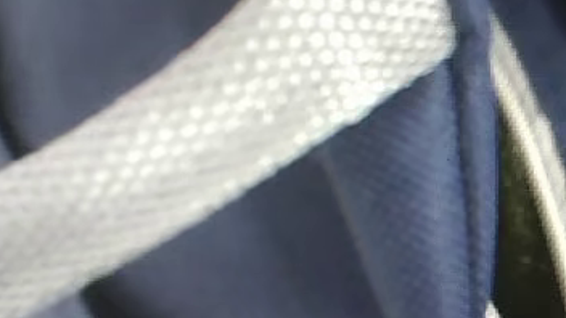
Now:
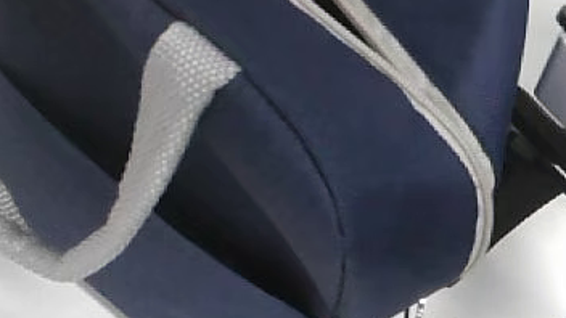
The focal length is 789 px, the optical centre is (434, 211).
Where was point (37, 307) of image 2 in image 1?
out of view
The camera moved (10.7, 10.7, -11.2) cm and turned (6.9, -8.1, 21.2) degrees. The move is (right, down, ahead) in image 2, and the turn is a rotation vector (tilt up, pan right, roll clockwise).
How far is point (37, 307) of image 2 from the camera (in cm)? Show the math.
Match in image 1: out of view, so can't triangulate
Estimated depth ~ 37.5 cm
